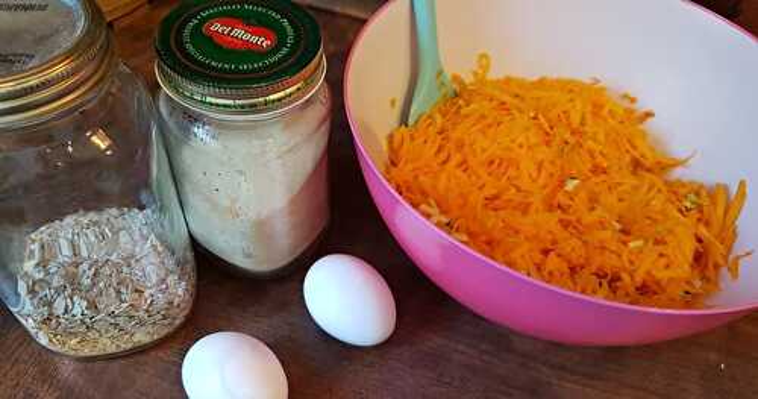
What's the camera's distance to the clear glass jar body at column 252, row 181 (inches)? It's roughly 23.1 inches from the lens.
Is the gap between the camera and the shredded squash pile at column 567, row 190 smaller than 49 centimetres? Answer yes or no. no
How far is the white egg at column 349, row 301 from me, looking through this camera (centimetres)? 58.1 centimetres from the camera.
